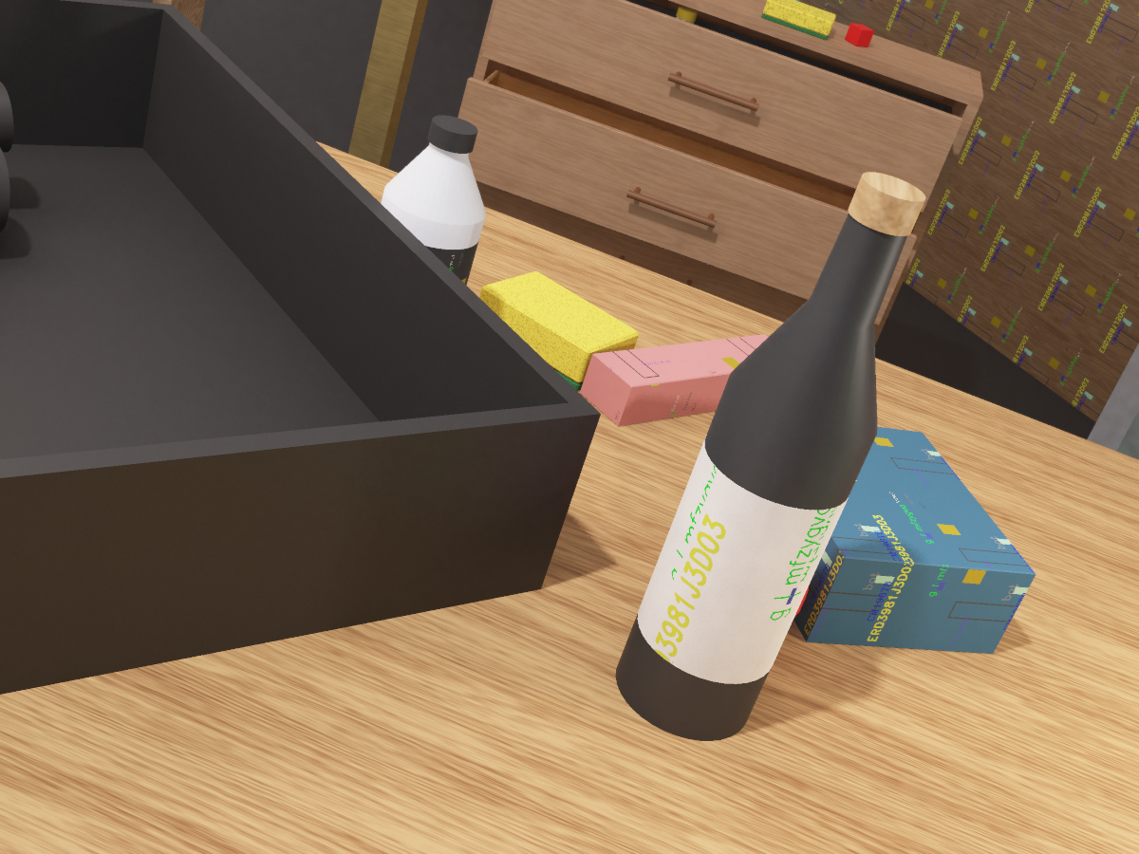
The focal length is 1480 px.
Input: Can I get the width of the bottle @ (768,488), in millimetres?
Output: 73
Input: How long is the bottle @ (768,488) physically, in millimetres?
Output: 305
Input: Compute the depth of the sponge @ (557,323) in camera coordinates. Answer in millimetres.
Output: 1072
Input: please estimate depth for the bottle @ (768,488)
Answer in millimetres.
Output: 695
